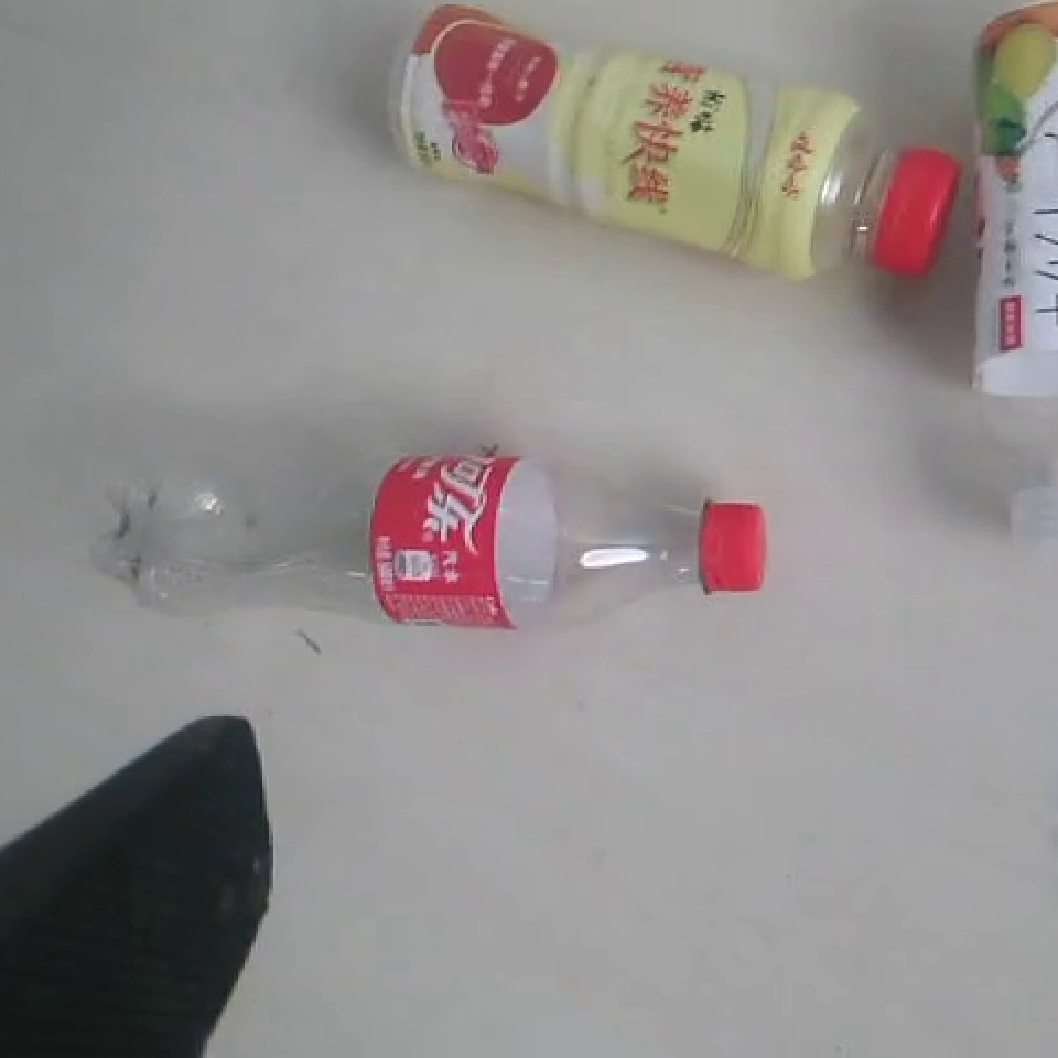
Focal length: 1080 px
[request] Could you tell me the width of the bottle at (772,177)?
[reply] 5.6 cm.
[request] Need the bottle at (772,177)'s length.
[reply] 19.9 cm.
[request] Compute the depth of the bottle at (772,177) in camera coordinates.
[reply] 34.9 cm.
